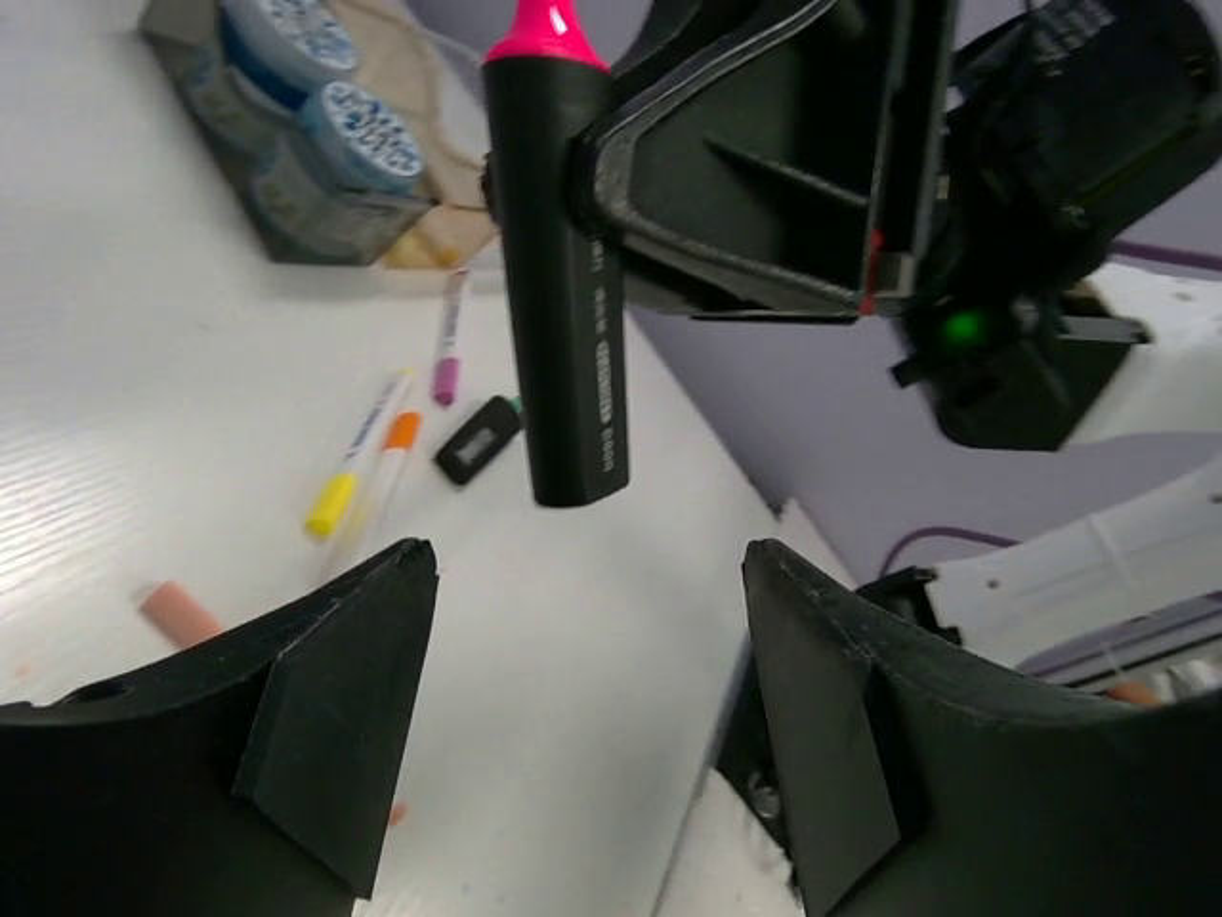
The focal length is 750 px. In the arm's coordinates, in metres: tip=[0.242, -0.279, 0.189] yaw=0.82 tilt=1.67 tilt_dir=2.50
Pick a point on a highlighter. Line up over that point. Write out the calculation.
Highlighter: at (548, 86)
Going straight down, the gripper lands at: (187, 814)
Offset right in the picture ≈ -0.061 m (measured in the arm's xy plane; from this camera angle, the point appears right of the landing spot)
Offset up in the picture ≈ 0.024 m
Picture right, in the arm's axes = (cos(yaw), sin(yaw)) = (cos(0.82), sin(0.82)) = (0.682, 0.731)
Picture up, in the arm's axes = (-sin(yaw), cos(yaw)) = (-0.731, 0.682)
Move = offset right · picture right + offset up · picture up = -0.061 · (0.682, 0.731) + 0.024 · (-0.731, 0.682) = (-0.059, -0.028) m
New position = tip + move = (0.242, -0.279) + (-0.059, -0.028) = (0.183, -0.307) m
Distance to move = √((-0.059)² + (-0.028)²) = 0.065 m
Lined up before the move (within 0.02 m)? 0.065 ≥ 0.02, so no
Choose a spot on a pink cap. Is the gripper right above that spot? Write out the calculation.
Pink cap: at (548, 37)
Going straight down, the gripper lands at: (187, 814)
Offset right in the picture ≈ -0.064 m (measured in the arm's xy plane; from this camera angle, the point appears right of the landing spot)
Offset up in the picture ≈ 0.031 m
Picture right, in the arm's axes = (cos(yaw), sin(yaw)) = (cos(0.82), sin(0.82)) = (0.682, 0.731)
Picture up, in the arm's axes = (-sin(yaw), cos(yaw)) = (-0.731, 0.682)
Move = offset right · picture right + offset up · picture up = -0.064 · (0.682, 0.731) + 0.031 · (-0.731, 0.682) = (-0.066, -0.026) m
New position = tip + move = (0.242, -0.279) + (-0.066, -0.026) = (0.176, -0.305) m
Distance to move = √((-0.066)² + (-0.026)²) = 0.071 m
Lined up (within 0.02 m)? 0.071 ≥ 0.02, so no
